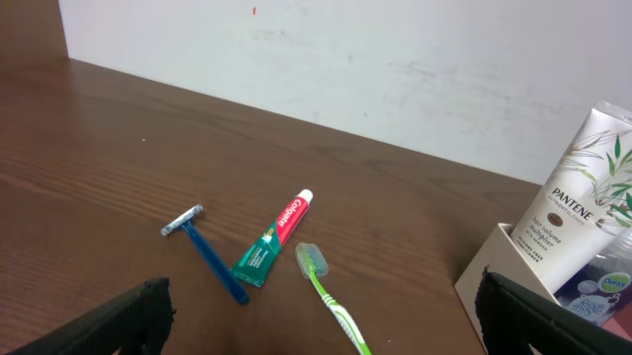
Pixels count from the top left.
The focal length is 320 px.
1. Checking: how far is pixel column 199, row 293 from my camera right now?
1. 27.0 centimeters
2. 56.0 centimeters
1. 27.0 centimeters
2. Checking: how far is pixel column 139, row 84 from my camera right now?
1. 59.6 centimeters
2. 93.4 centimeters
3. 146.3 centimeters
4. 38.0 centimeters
1. 59.6 centimeters
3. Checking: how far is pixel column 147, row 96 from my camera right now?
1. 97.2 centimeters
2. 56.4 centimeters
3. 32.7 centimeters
2. 56.4 centimeters
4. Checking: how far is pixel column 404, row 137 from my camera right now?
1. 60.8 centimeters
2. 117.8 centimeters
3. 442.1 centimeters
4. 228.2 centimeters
1. 60.8 centimeters
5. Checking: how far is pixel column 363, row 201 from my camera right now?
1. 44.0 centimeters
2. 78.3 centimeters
1. 44.0 centimeters
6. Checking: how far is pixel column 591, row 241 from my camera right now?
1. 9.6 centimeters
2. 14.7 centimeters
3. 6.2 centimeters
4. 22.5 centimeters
4. 22.5 centimeters
